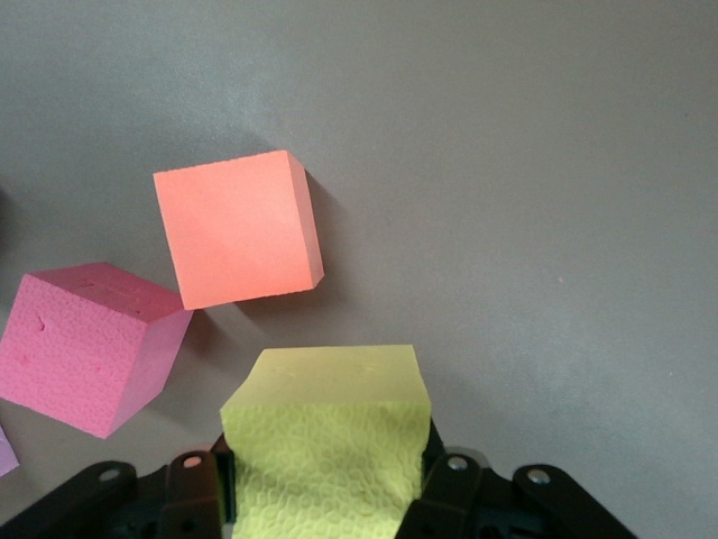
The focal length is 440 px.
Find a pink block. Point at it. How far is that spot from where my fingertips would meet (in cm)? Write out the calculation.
Where the fingertips would meet: pixel (335, 438), depth ≈ 16.4 cm
Pink block: pixel (91, 343), depth ≈ 19.5 cm
Forward = object depth − fingertip depth = 19.5 − 16.4 = 3.1 cm
Right of the fingertips ≈ -11.2 cm
Down from the fingertips ≈ -3.1 cm
Straight-line distance = √(forward² + right² + down²) = √(3.1² + (-11.2)² + (-3.1)²) = 12.0 cm
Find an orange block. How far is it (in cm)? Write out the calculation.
Position in the image: (238, 218)
Edges: (227, 161), (252, 298)
Size in pixels = √((252 − 227)² + (298 − 161)²) = 139 px
Real size ≈ 6.1 cm
Depth = focal length × real size / size in pixels = 440 × 6.1 / 139 = 19.3 cm
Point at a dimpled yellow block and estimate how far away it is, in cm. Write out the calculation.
Position in the image: (325, 423)
Edges: (230, 446), (426, 440)
Size in pixels = √((426 − 230)² + (446 − 440)²) = 196 px
Real size ≈ 5.7 cm
Depth = focal length × real size / size in pixels = 440 × 5.7 / 196 = 12.8 cm
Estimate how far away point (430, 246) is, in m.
0.25
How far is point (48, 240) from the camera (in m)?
0.25
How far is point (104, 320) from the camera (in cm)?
19.5
